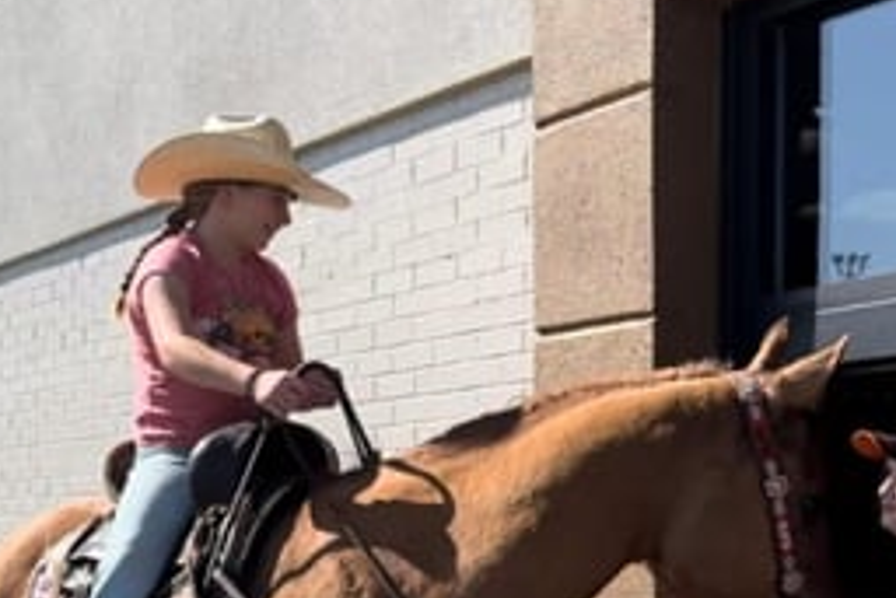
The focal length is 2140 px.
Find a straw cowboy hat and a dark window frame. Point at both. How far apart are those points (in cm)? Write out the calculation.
Straw cowboy hat: pixel (229, 162), depth ≈ 372.3 cm
Dark window frame: pixel (883, 344), depth ≈ 365.4 cm
Difference in the image plane ≈ 117.2 cm
Depth difference = 372.3 − 365.4 = 6.9 cm
Total distance = √(difference in the image plane² + depth difference²) = √(117.2² + 6.9²) = 117.4 cm
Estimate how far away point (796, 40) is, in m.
3.895
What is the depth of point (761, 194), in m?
3.953
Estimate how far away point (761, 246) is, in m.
3.953
